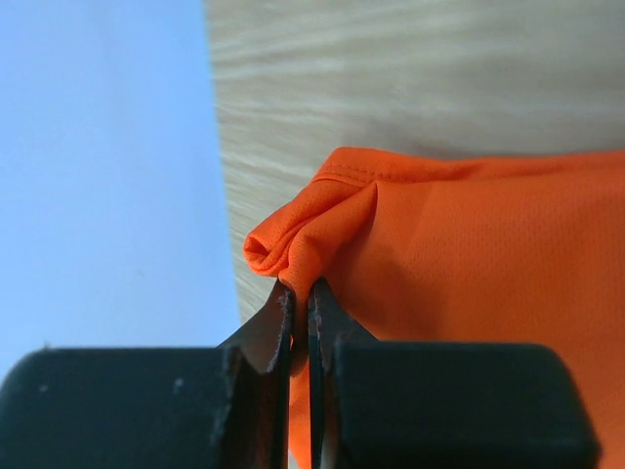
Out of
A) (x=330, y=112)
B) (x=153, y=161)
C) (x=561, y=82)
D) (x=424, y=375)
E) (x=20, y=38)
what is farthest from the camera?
(x=153, y=161)

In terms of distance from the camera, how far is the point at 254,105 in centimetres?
22.8

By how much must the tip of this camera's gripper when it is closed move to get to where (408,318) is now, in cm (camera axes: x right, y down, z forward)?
(3.8, 1.2, -0.9)

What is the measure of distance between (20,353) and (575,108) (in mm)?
365

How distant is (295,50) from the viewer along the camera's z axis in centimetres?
18.7

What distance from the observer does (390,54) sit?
14.5 centimetres

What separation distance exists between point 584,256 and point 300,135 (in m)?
0.14

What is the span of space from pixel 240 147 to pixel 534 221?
19.0 cm

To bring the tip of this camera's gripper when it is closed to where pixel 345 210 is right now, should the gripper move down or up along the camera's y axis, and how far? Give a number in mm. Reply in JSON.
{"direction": "up", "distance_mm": 28}

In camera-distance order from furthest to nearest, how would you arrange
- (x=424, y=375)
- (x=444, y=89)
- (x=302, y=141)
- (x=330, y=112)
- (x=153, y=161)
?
(x=153, y=161), (x=302, y=141), (x=330, y=112), (x=444, y=89), (x=424, y=375)

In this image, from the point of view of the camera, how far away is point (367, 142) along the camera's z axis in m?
0.17

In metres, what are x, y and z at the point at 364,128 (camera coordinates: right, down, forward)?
(0.022, -0.046, 0.164)

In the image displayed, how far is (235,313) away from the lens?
396 mm

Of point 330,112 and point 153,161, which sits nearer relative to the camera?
point 330,112

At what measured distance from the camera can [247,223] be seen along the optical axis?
272 mm

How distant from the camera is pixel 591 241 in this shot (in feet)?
0.34

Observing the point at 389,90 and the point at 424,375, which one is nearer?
the point at 424,375

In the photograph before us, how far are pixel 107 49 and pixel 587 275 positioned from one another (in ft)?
1.01

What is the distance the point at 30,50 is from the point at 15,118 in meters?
0.04

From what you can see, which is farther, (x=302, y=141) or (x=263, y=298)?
(x=263, y=298)

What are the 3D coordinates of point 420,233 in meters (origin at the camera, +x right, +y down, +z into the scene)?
(0.037, -0.001, 0.132)

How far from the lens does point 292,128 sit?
0.20 m

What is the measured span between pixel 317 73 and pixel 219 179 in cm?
18.4

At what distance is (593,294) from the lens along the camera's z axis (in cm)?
10.6

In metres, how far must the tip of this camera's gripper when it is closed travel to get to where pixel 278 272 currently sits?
0.01

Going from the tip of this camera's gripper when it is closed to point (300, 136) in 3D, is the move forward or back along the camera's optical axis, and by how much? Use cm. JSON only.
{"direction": "forward", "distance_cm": 5.1}

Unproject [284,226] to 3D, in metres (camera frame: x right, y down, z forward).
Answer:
(-0.011, -0.004, 0.146)
